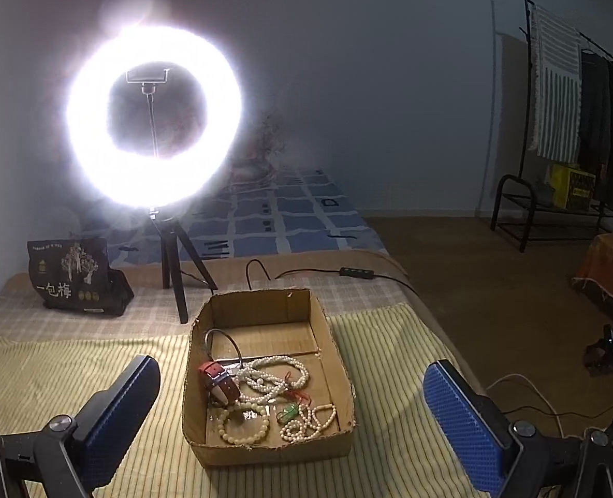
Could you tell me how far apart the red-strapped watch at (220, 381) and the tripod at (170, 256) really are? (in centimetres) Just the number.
26.6
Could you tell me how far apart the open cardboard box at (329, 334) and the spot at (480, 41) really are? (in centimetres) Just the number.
211.8
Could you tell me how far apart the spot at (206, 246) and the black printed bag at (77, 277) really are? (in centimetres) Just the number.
37.6
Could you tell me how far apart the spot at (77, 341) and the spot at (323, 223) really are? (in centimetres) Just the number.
74.7
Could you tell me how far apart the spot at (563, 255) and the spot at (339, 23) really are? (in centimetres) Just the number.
186.7
